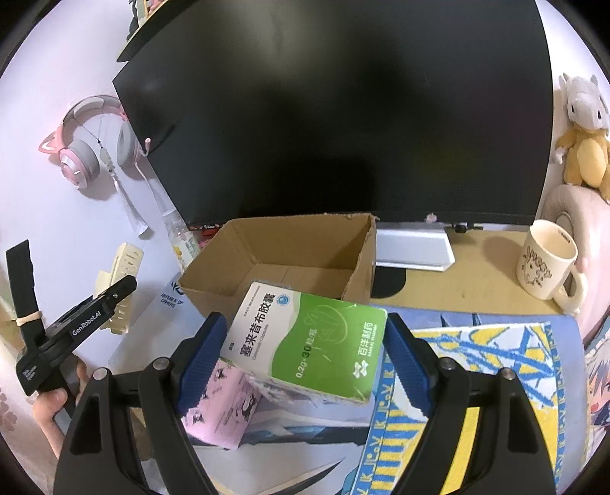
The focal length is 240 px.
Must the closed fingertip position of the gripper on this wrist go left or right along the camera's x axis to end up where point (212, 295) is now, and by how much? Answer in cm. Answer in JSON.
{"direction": "left", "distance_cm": 9.8}

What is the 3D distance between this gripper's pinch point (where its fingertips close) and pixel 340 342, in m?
0.04

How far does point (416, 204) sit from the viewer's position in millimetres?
266

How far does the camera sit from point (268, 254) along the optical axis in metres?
0.40

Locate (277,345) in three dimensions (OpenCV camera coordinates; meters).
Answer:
(-0.012, 0.041, 0.100)

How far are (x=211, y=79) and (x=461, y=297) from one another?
0.44m

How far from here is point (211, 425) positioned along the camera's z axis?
15.8 centimetres

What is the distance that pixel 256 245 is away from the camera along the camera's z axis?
396 millimetres

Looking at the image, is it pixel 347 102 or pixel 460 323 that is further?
pixel 460 323

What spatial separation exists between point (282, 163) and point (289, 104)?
0.261 ft

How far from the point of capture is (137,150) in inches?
13.44

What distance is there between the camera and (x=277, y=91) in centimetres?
21.5

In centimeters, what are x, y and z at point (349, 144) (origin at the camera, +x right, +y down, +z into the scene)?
(5.1, -12.3, 24.2)

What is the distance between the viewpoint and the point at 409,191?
258 mm

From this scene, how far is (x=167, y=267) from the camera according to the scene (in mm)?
516

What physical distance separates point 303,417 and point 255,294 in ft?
0.59

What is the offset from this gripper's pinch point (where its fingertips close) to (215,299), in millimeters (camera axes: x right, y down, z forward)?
(-96, 13, 111)

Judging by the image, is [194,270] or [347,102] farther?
[194,270]

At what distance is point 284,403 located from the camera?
207mm

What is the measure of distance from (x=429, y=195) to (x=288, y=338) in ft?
0.80

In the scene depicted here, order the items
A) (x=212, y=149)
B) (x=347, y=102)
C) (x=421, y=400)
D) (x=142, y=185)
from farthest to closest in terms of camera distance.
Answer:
1. (x=142, y=185)
2. (x=212, y=149)
3. (x=347, y=102)
4. (x=421, y=400)

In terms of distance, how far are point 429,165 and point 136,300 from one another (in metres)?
0.60

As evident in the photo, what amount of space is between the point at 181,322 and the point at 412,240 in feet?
1.32

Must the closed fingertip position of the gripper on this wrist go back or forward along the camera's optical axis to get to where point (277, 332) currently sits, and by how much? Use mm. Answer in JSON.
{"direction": "back", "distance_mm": 25}

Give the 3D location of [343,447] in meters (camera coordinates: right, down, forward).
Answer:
(0.040, 0.192, 0.171)

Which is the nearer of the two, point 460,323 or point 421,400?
point 421,400

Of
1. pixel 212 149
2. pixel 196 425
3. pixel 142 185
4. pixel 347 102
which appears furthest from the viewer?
pixel 142 185
